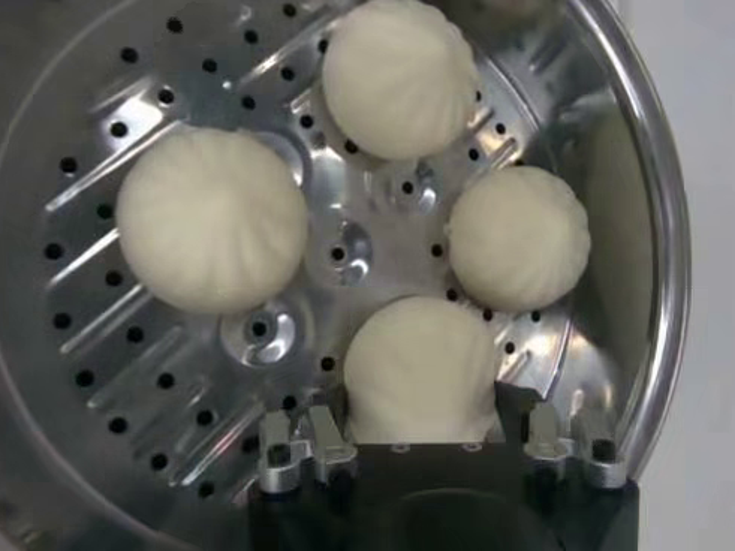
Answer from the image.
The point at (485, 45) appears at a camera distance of 259 millimeters.
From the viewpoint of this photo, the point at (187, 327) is 220 millimeters away.
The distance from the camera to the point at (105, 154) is 216 millimeters.
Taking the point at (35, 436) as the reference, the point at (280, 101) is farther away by 52 millimeters.
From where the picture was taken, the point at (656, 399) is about 210 millimeters away.
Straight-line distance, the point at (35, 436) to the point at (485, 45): 269 millimeters.
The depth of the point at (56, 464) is 189 millimeters.
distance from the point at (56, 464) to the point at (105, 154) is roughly 124 millimeters
